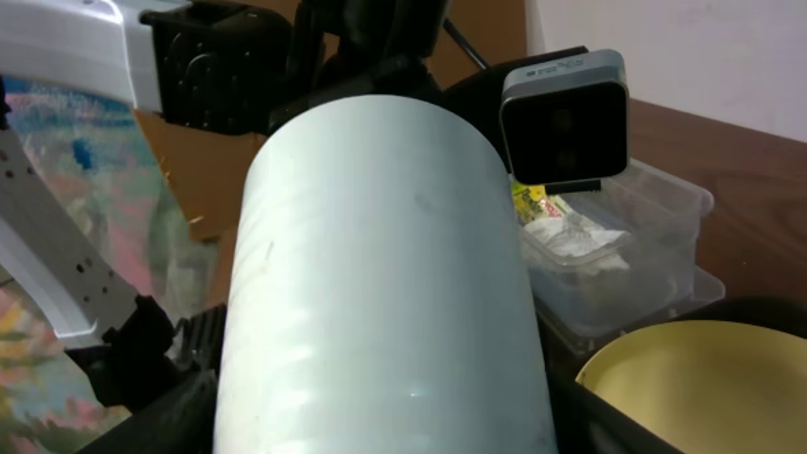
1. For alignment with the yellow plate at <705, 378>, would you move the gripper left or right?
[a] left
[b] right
[b] right
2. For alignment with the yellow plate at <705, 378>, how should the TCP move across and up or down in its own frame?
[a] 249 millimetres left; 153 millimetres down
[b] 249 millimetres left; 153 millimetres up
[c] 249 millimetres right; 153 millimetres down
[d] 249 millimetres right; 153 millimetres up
[c] 249 millimetres right; 153 millimetres down
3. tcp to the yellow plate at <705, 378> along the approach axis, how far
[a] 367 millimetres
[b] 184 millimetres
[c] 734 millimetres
[b] 184 millimetres
